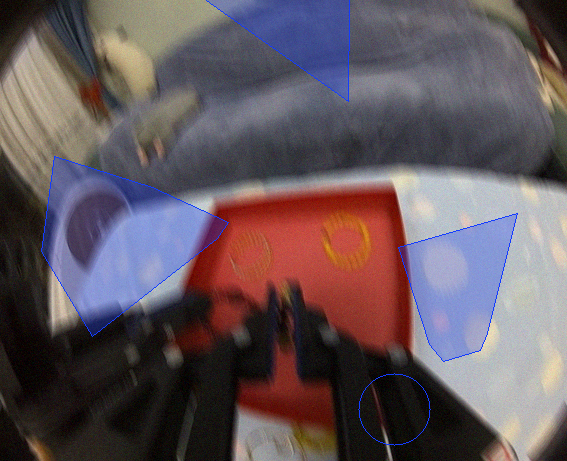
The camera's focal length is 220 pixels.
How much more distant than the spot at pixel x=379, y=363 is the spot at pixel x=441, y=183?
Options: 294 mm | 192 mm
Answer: 192 mm
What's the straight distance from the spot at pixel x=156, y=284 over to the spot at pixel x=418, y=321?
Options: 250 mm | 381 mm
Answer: 381 mm
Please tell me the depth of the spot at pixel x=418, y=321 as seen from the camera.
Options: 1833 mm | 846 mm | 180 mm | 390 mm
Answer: 180 mm
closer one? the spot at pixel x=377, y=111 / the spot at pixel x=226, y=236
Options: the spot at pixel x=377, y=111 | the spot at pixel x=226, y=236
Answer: the spot at pixel x=226, y=236
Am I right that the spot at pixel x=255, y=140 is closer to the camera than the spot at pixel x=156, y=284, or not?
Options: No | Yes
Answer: No
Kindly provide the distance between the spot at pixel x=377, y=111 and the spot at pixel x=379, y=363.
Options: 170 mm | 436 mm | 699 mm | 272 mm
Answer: 699 mm
